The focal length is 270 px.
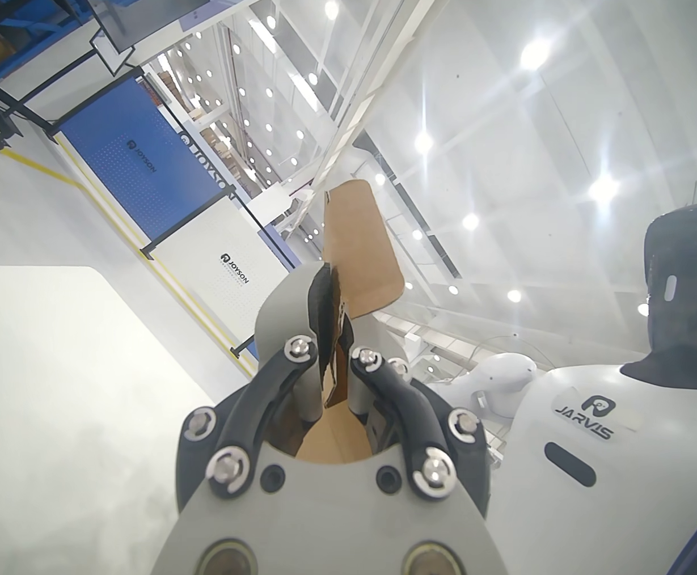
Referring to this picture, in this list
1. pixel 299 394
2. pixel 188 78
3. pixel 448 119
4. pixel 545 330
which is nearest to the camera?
pixel 299 394

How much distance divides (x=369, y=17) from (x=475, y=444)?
449.5cm

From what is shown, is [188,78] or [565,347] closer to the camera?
[565,347]

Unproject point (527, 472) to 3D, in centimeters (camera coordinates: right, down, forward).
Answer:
(24.3, 25.1, 36.1)

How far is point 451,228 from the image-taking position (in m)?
5.186

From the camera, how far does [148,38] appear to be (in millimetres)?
2305

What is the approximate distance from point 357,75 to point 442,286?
454.9 cm

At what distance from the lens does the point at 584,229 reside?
3446mm

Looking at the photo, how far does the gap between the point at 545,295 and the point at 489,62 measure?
3.592 meters

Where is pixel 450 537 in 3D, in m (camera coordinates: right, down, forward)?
(0.019, 0.047, 0.049)

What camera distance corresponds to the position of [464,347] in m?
6.487

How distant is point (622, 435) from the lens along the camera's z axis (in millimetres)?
284

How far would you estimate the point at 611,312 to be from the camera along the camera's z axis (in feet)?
12.830

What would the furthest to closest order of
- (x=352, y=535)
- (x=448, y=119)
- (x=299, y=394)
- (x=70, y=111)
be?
(x=448, y=119) > (x=70, y=111) > (x=299, y=394) > (x=352, y=535)

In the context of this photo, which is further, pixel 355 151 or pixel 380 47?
pixel 355 151

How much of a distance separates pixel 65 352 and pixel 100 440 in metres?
0.141

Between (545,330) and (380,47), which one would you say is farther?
(545,330)

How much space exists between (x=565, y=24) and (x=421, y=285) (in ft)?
17.598

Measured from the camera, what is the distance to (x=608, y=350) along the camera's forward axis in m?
4.332

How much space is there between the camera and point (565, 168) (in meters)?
3.118

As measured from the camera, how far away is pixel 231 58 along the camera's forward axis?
17.833 feet

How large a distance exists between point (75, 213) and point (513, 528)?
2.998m

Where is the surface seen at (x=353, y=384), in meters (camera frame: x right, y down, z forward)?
(0.001, 0.032, 0.089)
